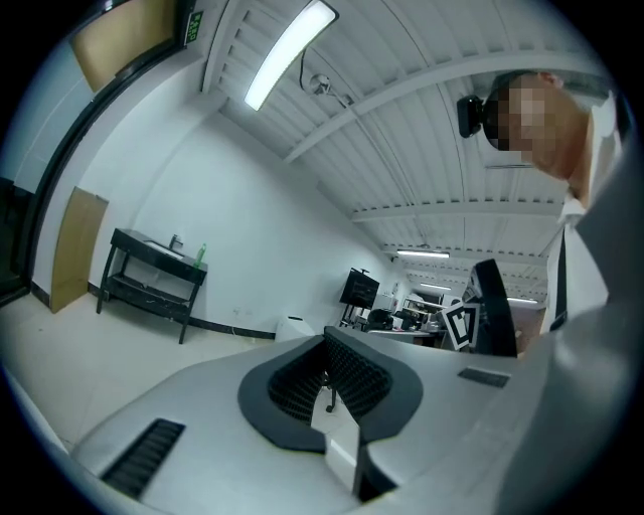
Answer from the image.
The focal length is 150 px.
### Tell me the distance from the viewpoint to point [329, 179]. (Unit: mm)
2556mm

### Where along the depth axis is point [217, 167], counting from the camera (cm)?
156.5cm

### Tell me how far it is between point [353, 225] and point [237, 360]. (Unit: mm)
3444mm

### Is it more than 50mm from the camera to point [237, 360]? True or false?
true

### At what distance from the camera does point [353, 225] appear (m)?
3.355m

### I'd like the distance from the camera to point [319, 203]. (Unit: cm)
268.3cm

